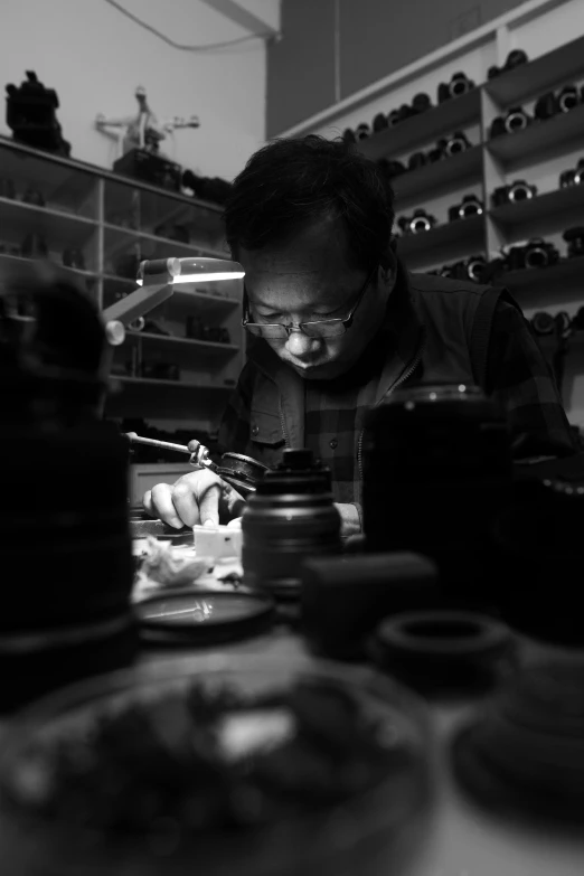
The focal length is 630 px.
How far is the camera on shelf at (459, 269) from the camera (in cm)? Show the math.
Opposite edges: (429, 271), (488, 271)
True span ≈ 28.9 cm
Span in pixels = 488 − 429 = 59 px
Distance from the camera = focal length × true span / span in pixels = 630 × 28.9 / 59 = 308.6 cm
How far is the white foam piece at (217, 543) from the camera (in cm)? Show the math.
Opposite edges: (193, 543), (242, 543)
True span ≈ 5.9 cm
Span in pixels = 242 − 193 = 49 px
Distance from the camera = focal length × true span / span in pixels = 630 × 5.9 / 49 = 75.9 cm
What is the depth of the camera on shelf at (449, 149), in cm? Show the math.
Opposite edges: (427, 155), (468, 138)
True span ≈ 22.9 cm
Span in pixels = √((468 − 427)² + (155 − 138)²) = 44 px
Distance from the camera = focal length × true span / span in pixels = 630 × 22.9 / 44 = 327.9 cm
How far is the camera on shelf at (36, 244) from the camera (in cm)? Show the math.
Opposite edges: (21, 247), (48, 247)
True span ≈ 14.1 cm
Span in pixels = 48 − 21 = 27 px
Distance from the camera = focal length × true span / span in pixels = 630 × 14.1 / 27 = 329.0 cm
